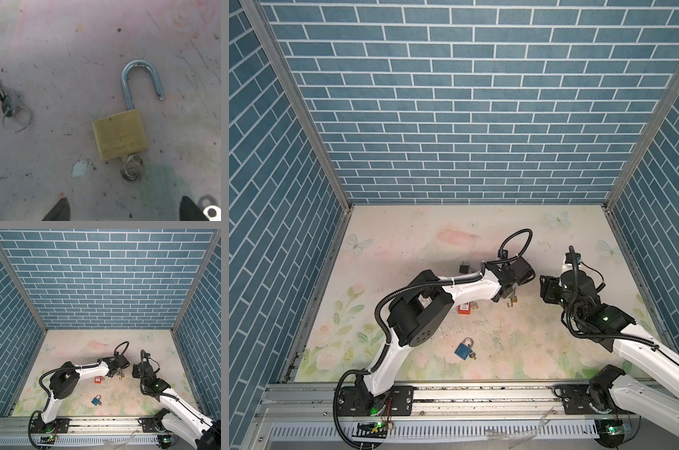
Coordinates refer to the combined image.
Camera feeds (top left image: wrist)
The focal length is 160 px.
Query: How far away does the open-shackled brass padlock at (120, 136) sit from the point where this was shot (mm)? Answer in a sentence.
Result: The open-shackled brass padlock at (120, 136) lies at roughly 113 millimetres from the camera.
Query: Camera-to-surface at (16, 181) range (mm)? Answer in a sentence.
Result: From the viewpoint of this photo, the surface at (16, 181) is 133 millimetres away.
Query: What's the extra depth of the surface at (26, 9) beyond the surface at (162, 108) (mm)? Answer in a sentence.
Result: In this image, the surface at (26, 9) is behind the surface at (162, 108) by roughly 30 millimetres.
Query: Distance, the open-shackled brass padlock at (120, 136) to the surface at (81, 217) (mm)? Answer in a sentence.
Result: The actual distance between the open-shackled brass padlock at (120, 136) and the surface at (81, 217) is close to 63 millimetres.
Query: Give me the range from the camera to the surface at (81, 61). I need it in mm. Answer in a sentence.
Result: The surface at (81, 61) is at a depth of 135 millimetres.
